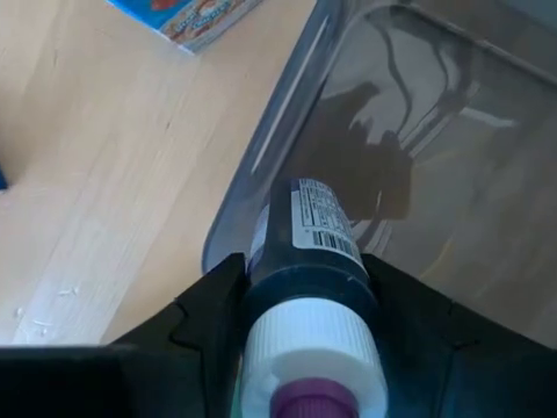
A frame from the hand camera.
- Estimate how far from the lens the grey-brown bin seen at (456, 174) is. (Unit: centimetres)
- Looks like 18.3 centimetres.
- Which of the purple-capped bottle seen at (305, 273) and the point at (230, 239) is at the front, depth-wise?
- The purple-capped bottle seen at (305, 273) sits closer.
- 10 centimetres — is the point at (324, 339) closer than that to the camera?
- yes
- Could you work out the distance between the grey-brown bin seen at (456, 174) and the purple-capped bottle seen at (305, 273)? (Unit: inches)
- Straight line: 5.3 inches.
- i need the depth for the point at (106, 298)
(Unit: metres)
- I'd say 0.208 metres.
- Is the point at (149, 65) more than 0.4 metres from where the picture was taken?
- no
